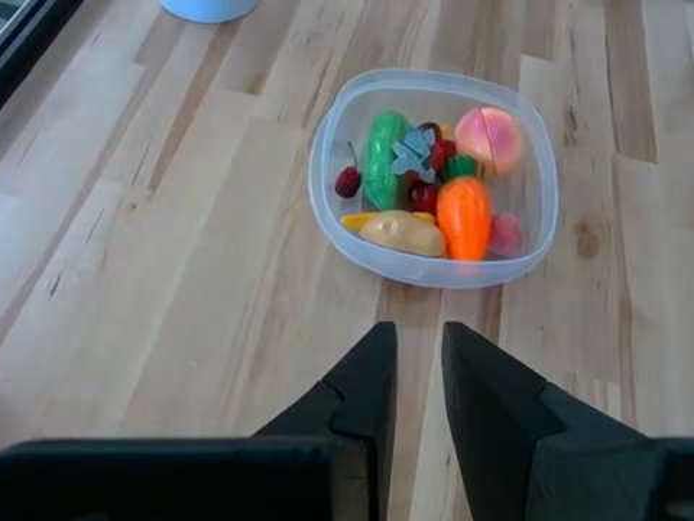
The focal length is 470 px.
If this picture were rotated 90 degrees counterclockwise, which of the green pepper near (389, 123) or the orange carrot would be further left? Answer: the green pepper
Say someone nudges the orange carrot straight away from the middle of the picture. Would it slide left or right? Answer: right
